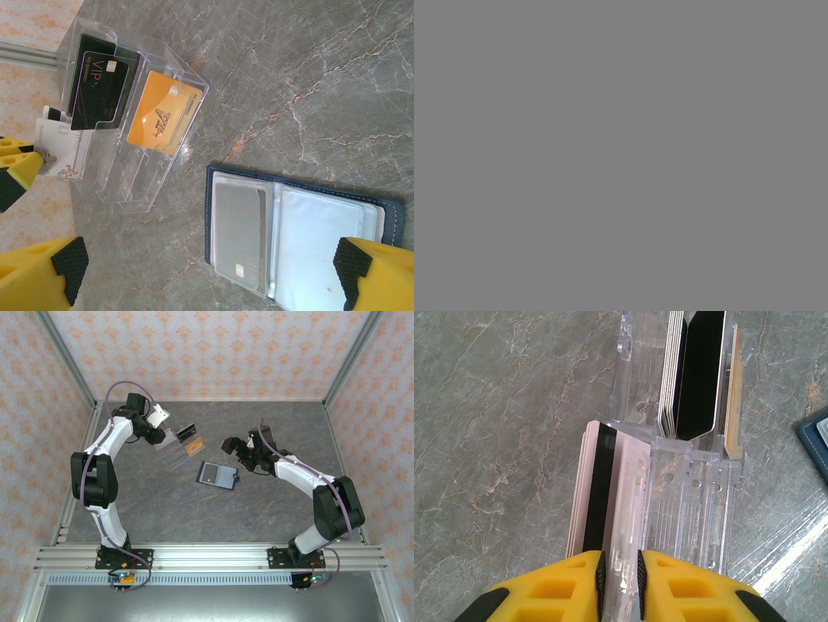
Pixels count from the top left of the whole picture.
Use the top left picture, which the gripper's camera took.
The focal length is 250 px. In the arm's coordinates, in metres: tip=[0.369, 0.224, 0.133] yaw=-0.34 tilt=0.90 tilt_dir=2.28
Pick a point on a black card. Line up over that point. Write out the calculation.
Black card: pixel (103, 81)
Where the gripper would land: (329, 201)
Offset right in the picture ≈ -0.183 m
Offset up in the picture ≈ 0.098 m
Picture right, in the arm's axes = (cos(yaw), sin(yaw)) = (cos(-0.34), sin(-0.34)) = (0.943, -0.333)
Picture up, in the arm's axes = (-sin(yaw), cos(yaw)) = (0.333, 0.943)
Move = offset right × picture right + offset up × picture up = -0.183 × (0.943, -0.333) + 0.098 × (0.333, 0.943) = (-0.140, 0.153) m
Goal = tip + move = (0.369, 0.224) + (-0.140, 0.153) = (0.229, 0.377) m
Distance to move = √((-0.140)² + 0.153²) = 0.207 m
Already lined up (within 0.02 m)? 0.207 ≥ 0.02, so no
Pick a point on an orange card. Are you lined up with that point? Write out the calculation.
Orange card: pixel (165, 116)
Where the gripper would land: (329, 201)
Offset right in the picture ≈ -0.159 m
Offset up in the picture ≈ 0.065 m
Picture right, in the arm's axes = (cos(yaw), sin(yaw)) = (cos(-0.34), sin(-0.34)) = (0.943, -0.333)
Picture up, in the arm's axes = (-sin(yaw), cos(yaw)) = (0.333, 0.943)
Move = offset right × picture right + offset up × picture up = -0.159 × (0.943, -0.333) + 0.065 × (0.333, 0.943) = (-0.128, 0.114) m
Goal = tip + move = (0.369, 0.224) + (-0.128, 0.114) = (0.241, 0.338) m
Distance to move = √((-0.128)² + 0.114²) = 0.171 m
Lined up (within 0.02 m)? 0.171 ≥ 0.02, so no
